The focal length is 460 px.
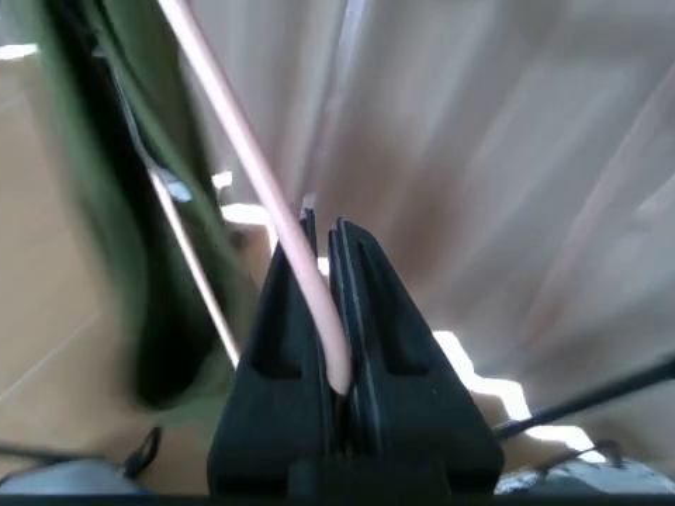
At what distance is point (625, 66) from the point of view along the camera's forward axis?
59.4 centimetres

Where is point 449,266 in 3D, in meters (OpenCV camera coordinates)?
(0.240, 0.030, 1.020)

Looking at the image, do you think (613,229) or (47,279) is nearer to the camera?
(613,229)

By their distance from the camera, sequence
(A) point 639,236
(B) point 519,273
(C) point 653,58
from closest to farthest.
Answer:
(C) point 653,58 → (A) point 639,236 → (B) point 519,273

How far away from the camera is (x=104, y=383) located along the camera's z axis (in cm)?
103.1

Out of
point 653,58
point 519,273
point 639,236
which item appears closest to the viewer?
point 653,58

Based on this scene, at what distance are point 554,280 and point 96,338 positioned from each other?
3.370 feet

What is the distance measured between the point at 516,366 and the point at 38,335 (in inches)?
45.66

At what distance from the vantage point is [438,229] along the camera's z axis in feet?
3.19

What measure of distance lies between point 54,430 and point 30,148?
871 millimetres

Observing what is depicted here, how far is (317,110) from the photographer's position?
3.027 ft

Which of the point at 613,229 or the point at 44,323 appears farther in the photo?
the point at 44,323

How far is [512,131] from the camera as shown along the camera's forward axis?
28.86 inches

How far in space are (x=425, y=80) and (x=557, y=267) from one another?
0.41 m

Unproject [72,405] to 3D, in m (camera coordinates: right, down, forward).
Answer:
(-0.605, 0.350, 0.989)

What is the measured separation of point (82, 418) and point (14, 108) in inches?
41.16

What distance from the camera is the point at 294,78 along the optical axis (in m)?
0.91

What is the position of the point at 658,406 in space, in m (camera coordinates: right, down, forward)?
(0.633, 0.305, 0.965)

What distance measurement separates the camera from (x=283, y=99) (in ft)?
3.18

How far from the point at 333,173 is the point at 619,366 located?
2.262 feet

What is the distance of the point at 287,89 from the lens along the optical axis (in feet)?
3.07

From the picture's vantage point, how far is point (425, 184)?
2.981 ft

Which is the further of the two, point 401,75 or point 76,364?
point 76,364
